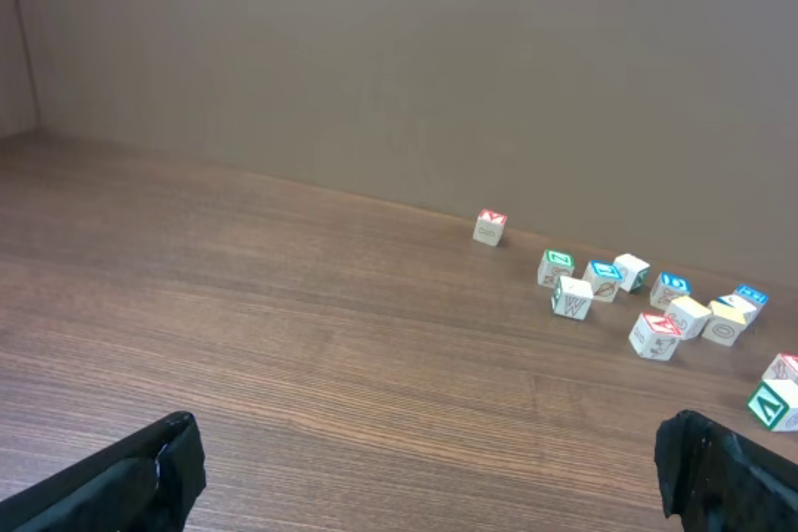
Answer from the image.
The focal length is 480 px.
sideways move to the cube located at (x=783, y=407): 27 cm to the right.
the cube located at (x=783, y=407) depth (from camera): 37 cm.
